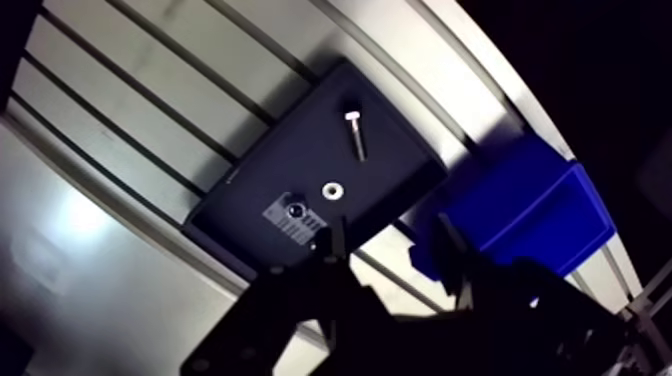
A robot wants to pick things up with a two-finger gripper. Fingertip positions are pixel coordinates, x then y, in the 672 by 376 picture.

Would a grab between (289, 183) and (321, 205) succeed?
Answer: No

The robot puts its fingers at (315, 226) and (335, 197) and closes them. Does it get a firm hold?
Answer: No

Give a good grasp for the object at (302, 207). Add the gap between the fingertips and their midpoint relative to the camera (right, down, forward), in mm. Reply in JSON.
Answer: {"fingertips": [[295, 186], [297, 221]], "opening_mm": 36, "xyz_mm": [-22, 12, 343]}

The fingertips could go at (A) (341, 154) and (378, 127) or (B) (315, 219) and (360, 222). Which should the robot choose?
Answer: A

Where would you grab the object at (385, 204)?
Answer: [[249, 106], [301, 152]]

